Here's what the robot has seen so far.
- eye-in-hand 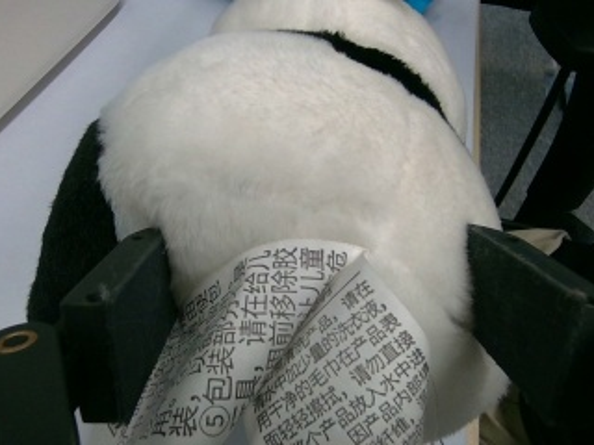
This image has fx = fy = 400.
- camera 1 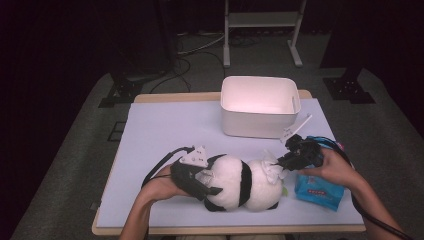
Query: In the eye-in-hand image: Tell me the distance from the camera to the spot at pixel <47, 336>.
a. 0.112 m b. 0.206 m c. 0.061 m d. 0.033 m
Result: c.
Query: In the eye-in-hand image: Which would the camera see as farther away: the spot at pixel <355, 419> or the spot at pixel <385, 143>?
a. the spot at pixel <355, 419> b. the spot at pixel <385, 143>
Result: b.
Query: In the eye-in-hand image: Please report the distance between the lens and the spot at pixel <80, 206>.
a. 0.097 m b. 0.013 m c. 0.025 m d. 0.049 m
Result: a.
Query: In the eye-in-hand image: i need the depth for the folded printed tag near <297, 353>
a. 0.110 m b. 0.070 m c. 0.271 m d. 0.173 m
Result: b.
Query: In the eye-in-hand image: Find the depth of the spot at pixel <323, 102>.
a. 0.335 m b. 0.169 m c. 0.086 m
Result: c.
